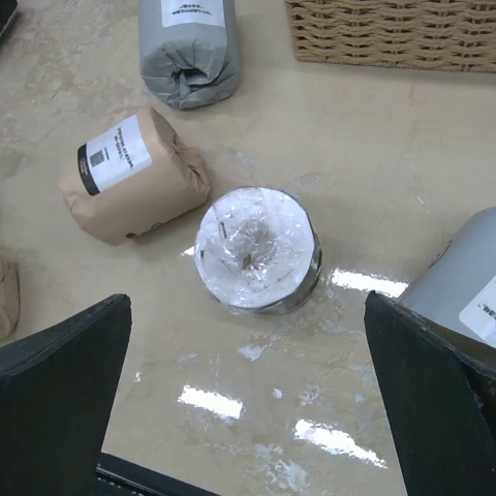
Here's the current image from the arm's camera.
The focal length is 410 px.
Best lateral move for the gripper to clear the tan roll seen at x=134, y=178: right.
In the image, the sideways direction toward the grey roll seen at x=187, y=38 for the gripper is left.
Sliding the tan roll seen at x=134, y=178 over to the grey roll seen at x=187, y=38 would move it in the image in this vertical direction: up.
